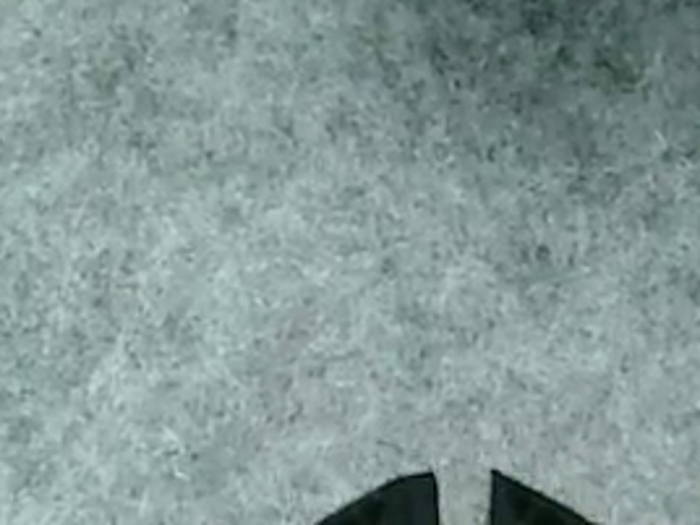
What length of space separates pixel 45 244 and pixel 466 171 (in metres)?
0.059

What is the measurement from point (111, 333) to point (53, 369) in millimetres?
11

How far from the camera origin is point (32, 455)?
183 mm

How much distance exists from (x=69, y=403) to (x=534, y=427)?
68 mm

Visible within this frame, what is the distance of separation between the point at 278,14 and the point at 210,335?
4.6 cm

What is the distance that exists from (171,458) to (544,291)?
0.061 metres

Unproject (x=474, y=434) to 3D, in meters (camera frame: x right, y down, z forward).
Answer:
(0.018, 0.025, 0.169)

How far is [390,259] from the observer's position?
163mm

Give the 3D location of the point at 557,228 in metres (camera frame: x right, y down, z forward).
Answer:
(0.028, -0.005, 0.158)

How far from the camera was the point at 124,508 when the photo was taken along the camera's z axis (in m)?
0.183

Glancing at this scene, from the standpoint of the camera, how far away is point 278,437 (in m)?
0.175

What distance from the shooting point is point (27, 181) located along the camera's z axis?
167mm

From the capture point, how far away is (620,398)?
0.164 meters

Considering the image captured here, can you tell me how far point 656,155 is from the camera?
0.503 feet

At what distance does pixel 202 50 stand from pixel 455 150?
35 millimetres

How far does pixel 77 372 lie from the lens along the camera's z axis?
17.6 cm

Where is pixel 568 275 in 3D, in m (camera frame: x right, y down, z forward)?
(0.030, 0.002, 0.160)

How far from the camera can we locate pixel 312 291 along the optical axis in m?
0.166
